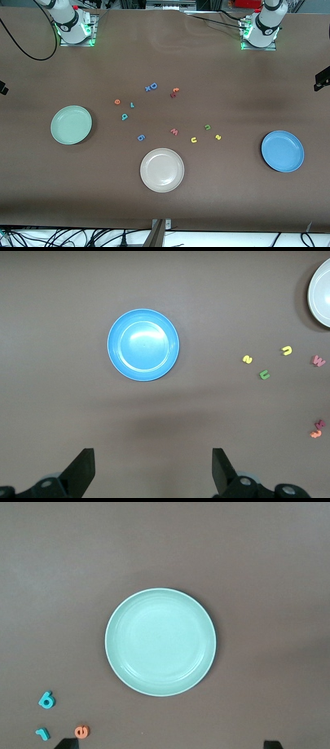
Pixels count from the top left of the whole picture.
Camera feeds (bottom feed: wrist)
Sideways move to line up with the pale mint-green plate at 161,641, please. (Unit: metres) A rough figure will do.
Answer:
0.05m left
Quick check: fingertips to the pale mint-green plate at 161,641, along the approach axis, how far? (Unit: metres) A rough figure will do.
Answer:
0.42m
